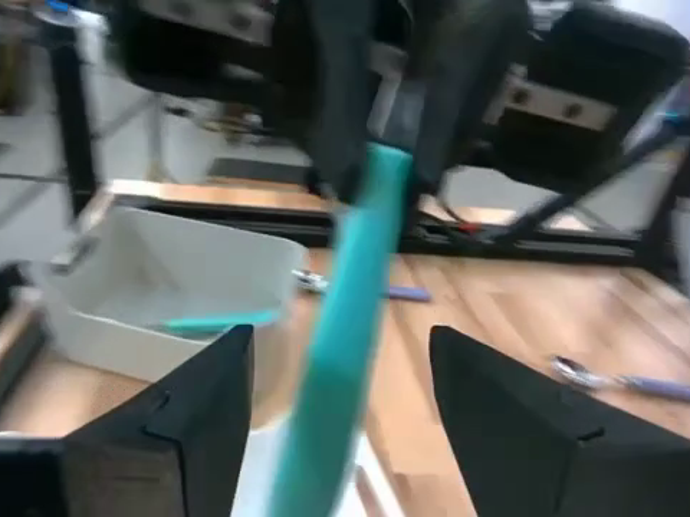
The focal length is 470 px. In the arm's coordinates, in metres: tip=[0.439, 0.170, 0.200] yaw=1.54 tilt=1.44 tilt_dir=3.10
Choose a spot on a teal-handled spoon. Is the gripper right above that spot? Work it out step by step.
Teal-handled spoon: at (341, 308)
Spot straight below the gripper: (344, 343)
Gap right in the picture ~ -0.001 m
Gap up in the picture ~ 0.005 m
Picture right, in the arm's axes = (cos(yaw), sin(yaw)) = (cos(1.54), sin(1.54)) = (0.031, 1.000)
Picture up, in the arm's axes = (-sin(yaw), cos(yaw)) = (-1.000, 0.031)
Move = gap right * picture right + gap up * picture up = -0.001 * (0.031, 1.000) + 0.005 * (-1.000, 0.031) = (-0.005, -0.001) m
Goal = tip + move = (0.439, 0.170) + (-0.005, -0.001) = (0.434, 0.169) m
Distance to move = sqrt((-0.005)**2 + (-0.001)**2) = 0.005 m
Lined up (within 0.02 m)? 0.005 < 0.02, so yes
